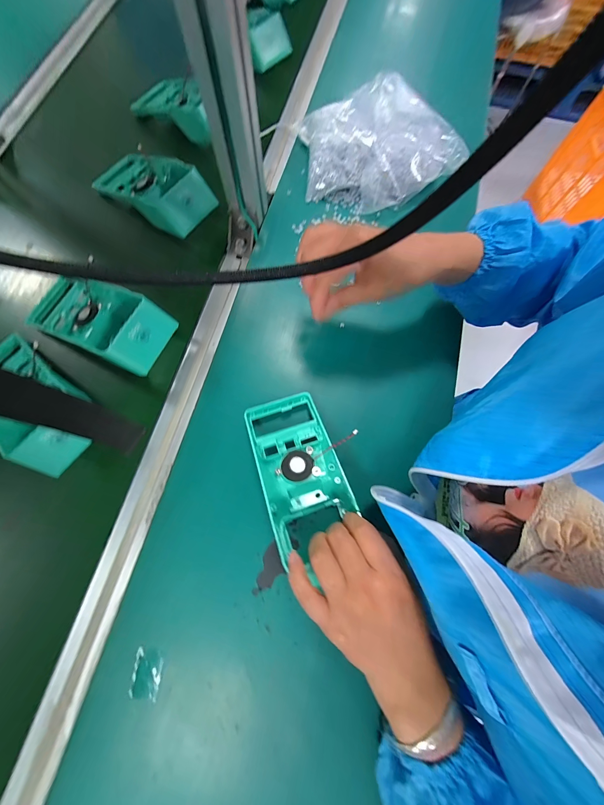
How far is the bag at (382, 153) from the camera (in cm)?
41.5
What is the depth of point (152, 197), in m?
0.368
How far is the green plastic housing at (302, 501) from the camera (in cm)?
30.3
